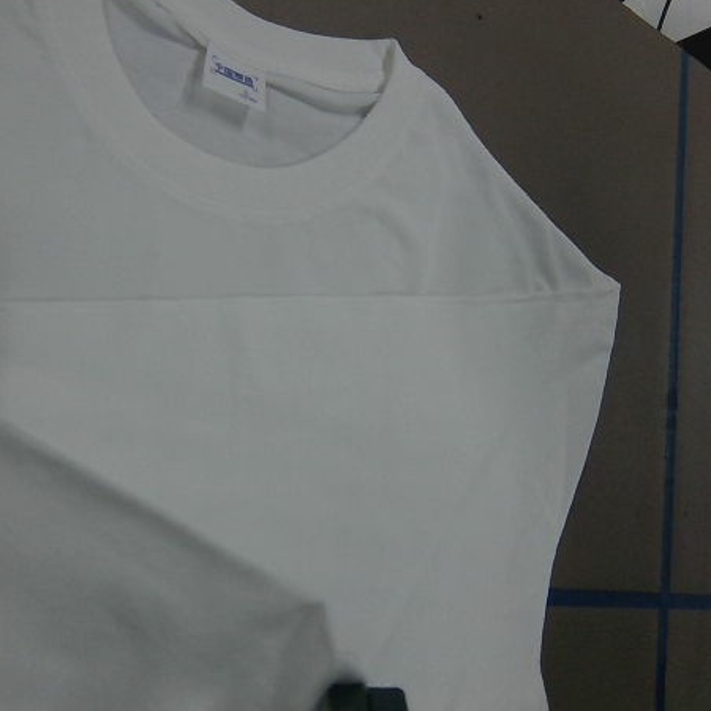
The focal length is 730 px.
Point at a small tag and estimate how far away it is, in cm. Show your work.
Position in the image: (228, 78)
Edges: (205, 63), (264, 92)
Span in the image = √((264 - 205)² + (92 - 63)²) = 66 px
Physical span ≈ 3.0 cm
Depth = focal length × physical span / span in the image = 730 × 3.0 / 66 = 33.2 cm
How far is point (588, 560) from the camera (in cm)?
43.4
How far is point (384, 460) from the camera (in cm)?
35.0
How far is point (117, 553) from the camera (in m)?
0.271
